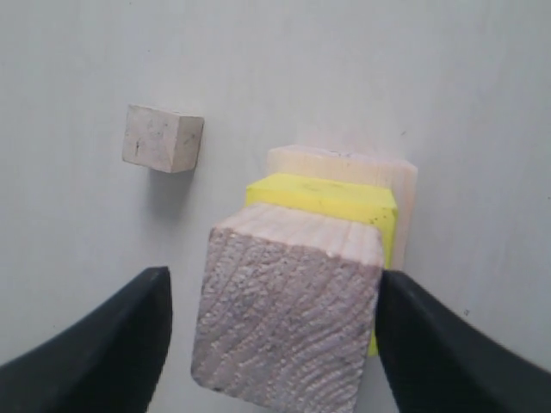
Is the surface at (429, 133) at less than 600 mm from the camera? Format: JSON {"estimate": true}
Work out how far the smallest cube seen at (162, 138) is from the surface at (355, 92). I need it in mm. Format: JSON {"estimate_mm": 136}
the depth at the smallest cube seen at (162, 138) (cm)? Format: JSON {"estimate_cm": 28.6}
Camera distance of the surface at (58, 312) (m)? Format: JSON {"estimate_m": 0.368}
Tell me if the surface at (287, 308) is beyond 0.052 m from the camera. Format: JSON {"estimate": true}
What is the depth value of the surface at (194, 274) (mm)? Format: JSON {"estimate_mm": 336}
